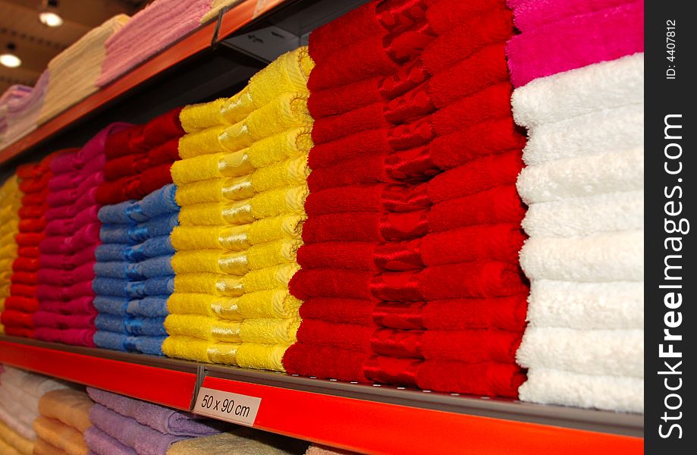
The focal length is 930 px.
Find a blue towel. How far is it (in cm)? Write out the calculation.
Pixel: (133, 287)
Edge pixels: (92, 287), (174, 287)
Apparent size = 174 - 92 = 82 px
Real size ~ 12.2 cm
Depth = focal length * real size / apparent size = 930 * 12.2 / 82 = 138.4 cm
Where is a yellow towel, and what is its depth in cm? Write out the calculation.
Pixel: (243, 157)
Edge pixels: (172, 177), (312, 139)
Apparent size = sqrt((312 - 172)**2 + (177 - 139)**2) = 145 px
Real size ~ 18.2 cm
Depth = focal length * real size / apparent size = 930 * 18.2 / 145 = 116.7 cm
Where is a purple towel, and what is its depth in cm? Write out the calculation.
Pixel: (155, 415)
Edge pixels: (87, 392), (219, 431)
Apparent size = sqrt((219 - 87)**2 + (431 - 392)**2) = 138 px
Real size ~ 18.7 cm
Depth = focal length * real size / apparent size = 930 * 18.7 / 138 = 126.0 cm
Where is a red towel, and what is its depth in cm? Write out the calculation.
Pixel: (412, 281)
Edge pixels: (290, 286), (524, 281)
Apparent size = sqrt((524 - 290)**2 + (286 - 281)**2) = 234 px
Real size ~ 23.5 cm
Depth = focal length * real size / apparent size = 930 * 23.5 / 234 = 93.4 cm
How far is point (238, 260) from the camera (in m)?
1.166
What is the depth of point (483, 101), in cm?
88.6
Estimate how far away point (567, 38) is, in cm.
81.3
